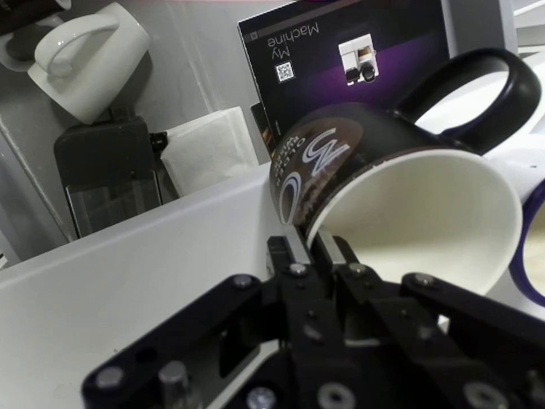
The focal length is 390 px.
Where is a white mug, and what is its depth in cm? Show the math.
Location: (91, 50)
Opposite edges: (58, 27), (124, 85)
Apparent span = √((124 - 58)² + (85 - 27)²) = 88 px
Physical span ≈ 7.7 cm
Distance from the camera = focal length × physical span / apparent span = 390 × 7.7 / 88 = 34.1 cm
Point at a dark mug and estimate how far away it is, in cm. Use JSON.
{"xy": [339, 161], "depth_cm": 15.9}
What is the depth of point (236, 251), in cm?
27.0
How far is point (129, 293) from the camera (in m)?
0.273
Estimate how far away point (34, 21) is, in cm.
34.5
